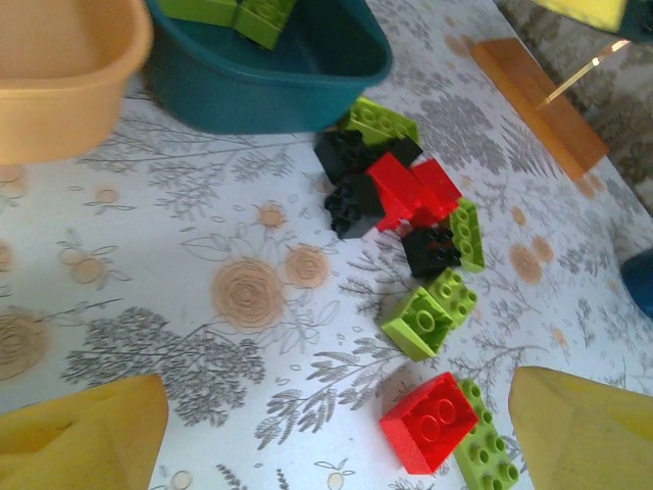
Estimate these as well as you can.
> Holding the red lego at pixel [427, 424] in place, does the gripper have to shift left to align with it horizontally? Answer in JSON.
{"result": false}
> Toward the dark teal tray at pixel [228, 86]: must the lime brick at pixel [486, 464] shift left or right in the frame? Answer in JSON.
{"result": "left"}
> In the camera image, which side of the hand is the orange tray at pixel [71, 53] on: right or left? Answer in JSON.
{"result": "left"}
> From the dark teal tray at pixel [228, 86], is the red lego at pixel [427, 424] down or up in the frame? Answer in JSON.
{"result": "down"}
